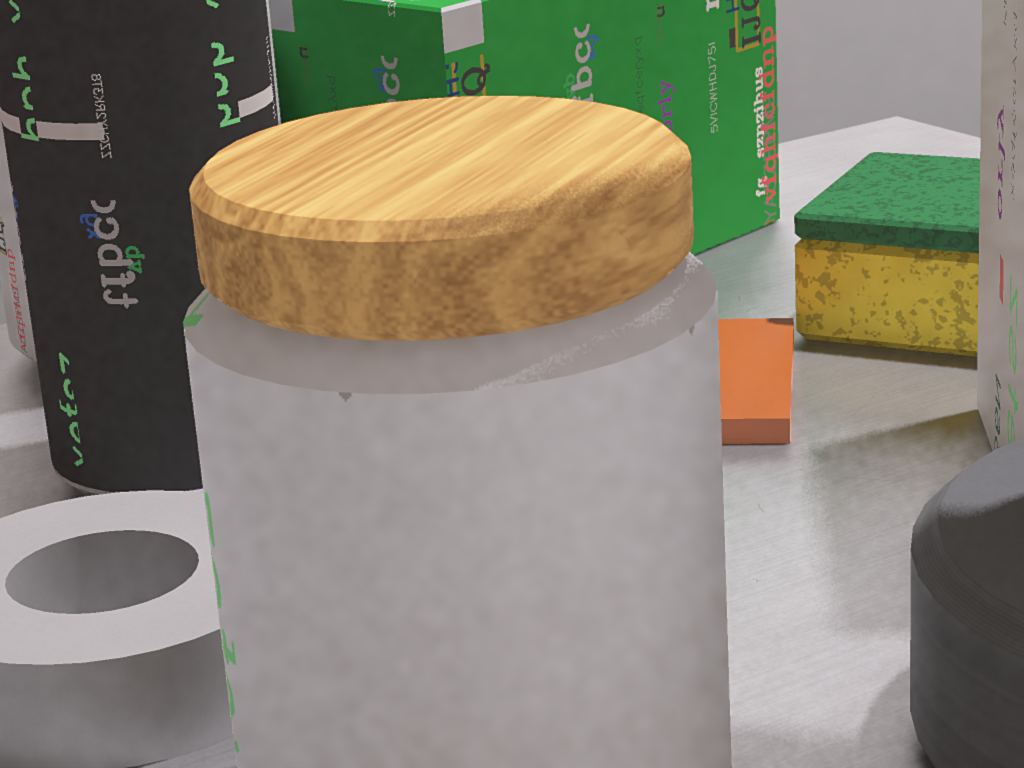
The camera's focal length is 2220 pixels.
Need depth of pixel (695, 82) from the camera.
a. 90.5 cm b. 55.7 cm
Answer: b
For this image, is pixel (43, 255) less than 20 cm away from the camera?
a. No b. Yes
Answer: a
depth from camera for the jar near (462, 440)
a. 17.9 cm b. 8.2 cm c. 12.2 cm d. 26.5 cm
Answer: d
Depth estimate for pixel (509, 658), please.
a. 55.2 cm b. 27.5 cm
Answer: b
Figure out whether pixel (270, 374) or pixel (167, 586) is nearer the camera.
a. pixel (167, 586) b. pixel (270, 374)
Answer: b
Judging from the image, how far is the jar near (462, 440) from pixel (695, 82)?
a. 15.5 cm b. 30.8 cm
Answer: b
